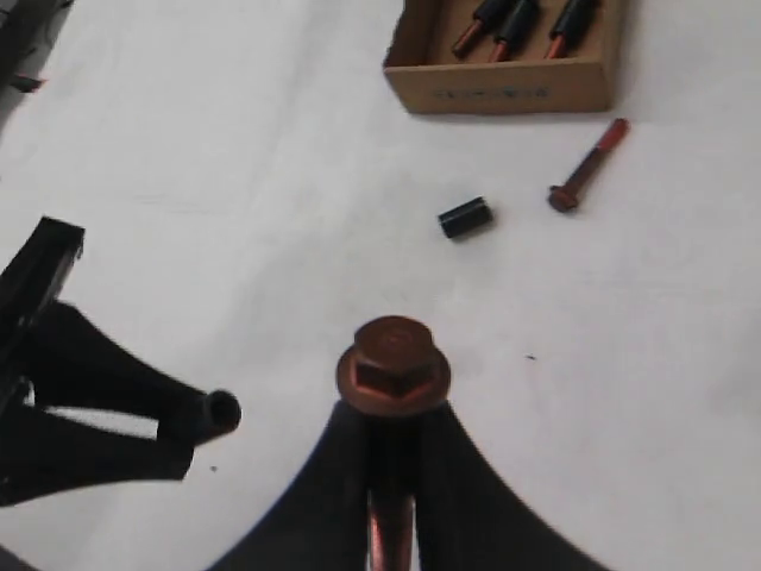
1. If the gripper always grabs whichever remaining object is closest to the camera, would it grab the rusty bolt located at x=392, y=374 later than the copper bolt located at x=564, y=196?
no
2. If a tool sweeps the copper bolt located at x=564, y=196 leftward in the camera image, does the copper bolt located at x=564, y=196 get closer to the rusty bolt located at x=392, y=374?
yes
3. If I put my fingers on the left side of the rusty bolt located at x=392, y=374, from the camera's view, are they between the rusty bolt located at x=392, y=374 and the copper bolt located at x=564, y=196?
no
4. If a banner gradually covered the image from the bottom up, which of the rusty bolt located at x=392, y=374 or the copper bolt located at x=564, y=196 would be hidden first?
the rusty bolt
